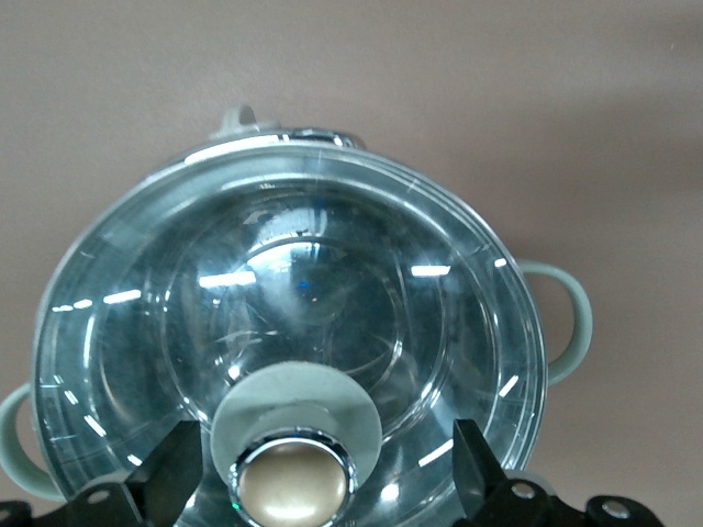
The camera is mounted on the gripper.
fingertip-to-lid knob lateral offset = 0.011 metres to the left
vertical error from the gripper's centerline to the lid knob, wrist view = 0.008 metres down
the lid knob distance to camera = 0.141 metres
